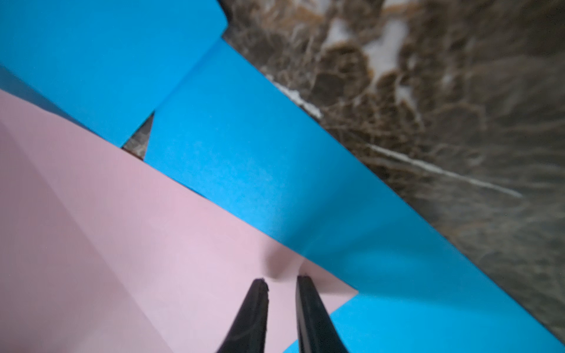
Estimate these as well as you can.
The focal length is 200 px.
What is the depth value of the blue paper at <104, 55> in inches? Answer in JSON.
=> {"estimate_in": 2.6}
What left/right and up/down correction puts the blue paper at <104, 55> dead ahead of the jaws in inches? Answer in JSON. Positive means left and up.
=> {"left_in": 2.4, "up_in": 3.6}
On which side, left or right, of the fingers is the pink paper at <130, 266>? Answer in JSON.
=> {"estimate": "left"}
